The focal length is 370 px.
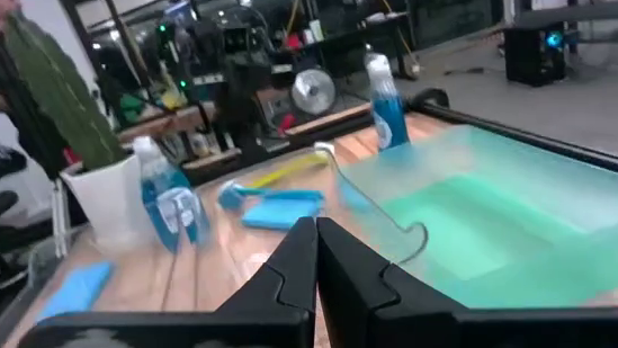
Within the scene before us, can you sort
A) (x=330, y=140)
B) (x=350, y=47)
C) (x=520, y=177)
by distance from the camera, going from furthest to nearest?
(x=350, y=47)
(x=330, y=140)
(x=520, y=177)

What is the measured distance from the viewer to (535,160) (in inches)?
19.12

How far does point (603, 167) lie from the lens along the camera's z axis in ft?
1.41

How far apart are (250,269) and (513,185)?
0.33 m

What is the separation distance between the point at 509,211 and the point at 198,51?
504 millimetres

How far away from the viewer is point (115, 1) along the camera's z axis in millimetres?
3381

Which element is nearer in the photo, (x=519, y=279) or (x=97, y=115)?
(x=519, y=279)

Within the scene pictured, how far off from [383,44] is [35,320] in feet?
16.79

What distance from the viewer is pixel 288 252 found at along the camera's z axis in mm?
80

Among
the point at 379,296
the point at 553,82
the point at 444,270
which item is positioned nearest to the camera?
the point at 379,296

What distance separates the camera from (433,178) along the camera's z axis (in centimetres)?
51.1

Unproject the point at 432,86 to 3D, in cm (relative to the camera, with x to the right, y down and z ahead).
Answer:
(140.5, -100.1, 425.5)

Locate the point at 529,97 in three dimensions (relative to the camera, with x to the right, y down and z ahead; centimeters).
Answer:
(181.5, -63.1, 310.7)

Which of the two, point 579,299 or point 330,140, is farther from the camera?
point 330,140

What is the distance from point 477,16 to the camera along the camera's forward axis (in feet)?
18.02

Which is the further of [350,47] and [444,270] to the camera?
[350,47]

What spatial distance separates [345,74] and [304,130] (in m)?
4.34

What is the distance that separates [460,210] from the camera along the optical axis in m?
0.44

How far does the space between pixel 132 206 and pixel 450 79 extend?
435.1 centimetres

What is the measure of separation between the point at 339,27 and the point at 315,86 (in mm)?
1104

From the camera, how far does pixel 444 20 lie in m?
5.34

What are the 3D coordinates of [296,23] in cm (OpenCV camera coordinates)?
(-15.6, -184.4, 447.2)

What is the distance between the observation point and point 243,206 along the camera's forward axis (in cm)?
59.8
